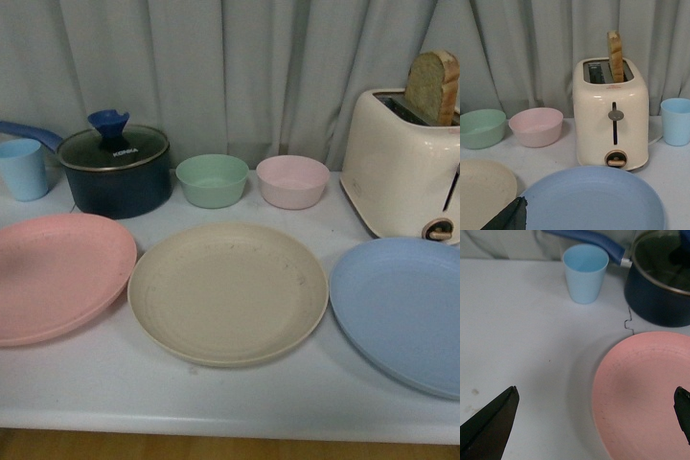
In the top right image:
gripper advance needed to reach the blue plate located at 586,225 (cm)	22
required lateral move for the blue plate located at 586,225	left
